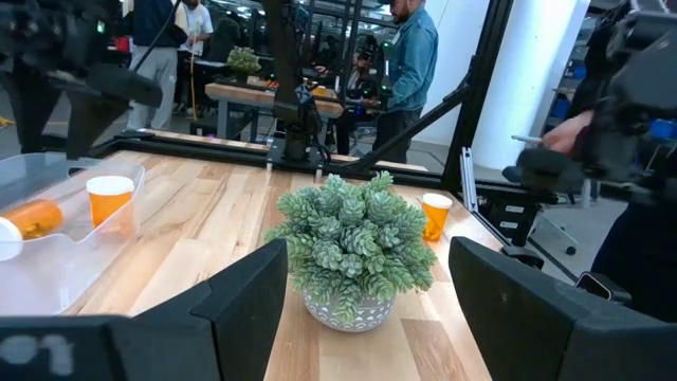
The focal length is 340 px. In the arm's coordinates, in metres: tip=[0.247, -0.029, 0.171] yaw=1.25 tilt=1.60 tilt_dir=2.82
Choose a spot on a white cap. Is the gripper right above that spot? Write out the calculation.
White cap: pixel (13, 249)
Where the gripper would land: below the picture
Gap right in the picture ~ -0.234 m
Gap up in the picture ~ 0.123 m
Picture right, in the arm's axes = (cos(yaw), sin(yaw)) = (cos(1.25), sin(1.25)) = (0.315, 0.949)
Picture up, in the arm's axes = (-sin(yaw), cos(yaw)) = (-0.949, 0.315)
Move = gap right * picture right + gap up * picture up = -0.234 * (0.315, 0.949) + 0.123 * (-0.949, 0.315) = (-0.190, -0.183) m
Goal = tip + move = (0.247, -0.029) + (-0.190, -0.183) = (0.057, -0.212) m
Length of the move = sqrt((-0.190)**2 + (-0.183)**2) = 0.264 m
Lined up (within 0.02 m)? 0.264 >= 0.02, so no
